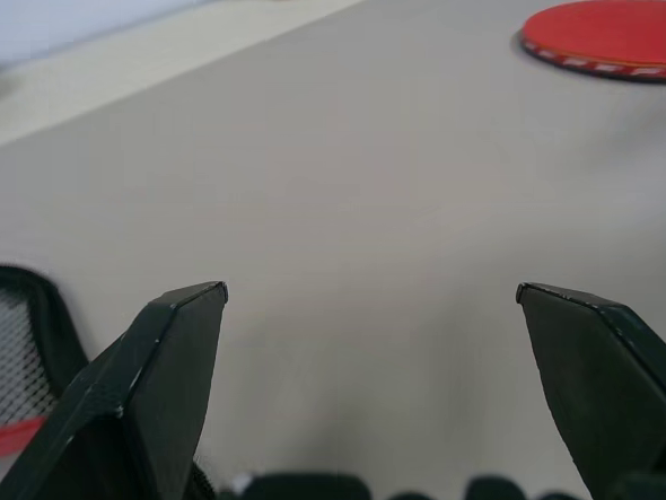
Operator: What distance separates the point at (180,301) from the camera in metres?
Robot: 0.078 metres
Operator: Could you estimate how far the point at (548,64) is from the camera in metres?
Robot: 0.369 metres
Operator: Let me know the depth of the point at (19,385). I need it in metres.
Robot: 0.183 metres
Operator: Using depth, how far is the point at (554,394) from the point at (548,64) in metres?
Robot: 0.364 metres
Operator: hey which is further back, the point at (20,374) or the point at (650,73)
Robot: the point at (650,73)
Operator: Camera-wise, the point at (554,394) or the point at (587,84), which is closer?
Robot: the point at (554,394)
